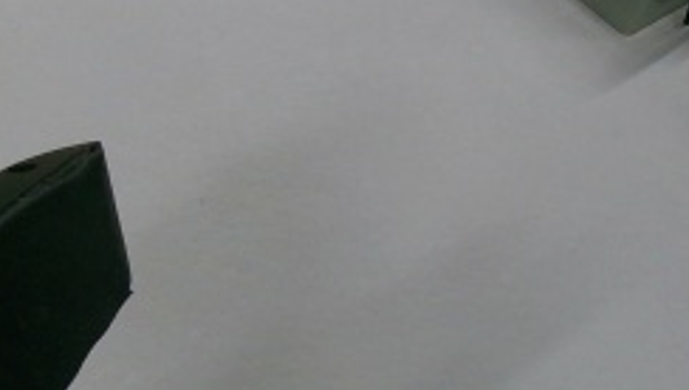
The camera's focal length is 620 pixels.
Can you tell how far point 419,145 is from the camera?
22.1 cm
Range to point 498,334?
18.2 cm
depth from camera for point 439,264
19.6 cm
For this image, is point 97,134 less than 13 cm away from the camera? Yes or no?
no
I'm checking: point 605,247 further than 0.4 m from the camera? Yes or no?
no
